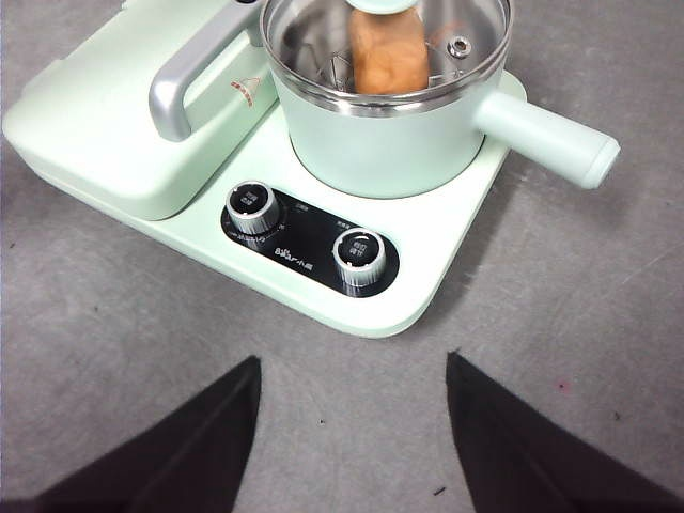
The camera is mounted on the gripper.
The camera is 337 mm above the table.
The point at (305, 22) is 134 mm above the table.
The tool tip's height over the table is 216 mm.
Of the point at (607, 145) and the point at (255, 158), the point at (255, 158) is lower.
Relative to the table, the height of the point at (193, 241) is 56 mm.
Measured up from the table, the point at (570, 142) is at 120 mm.
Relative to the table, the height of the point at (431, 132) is 120 mm.
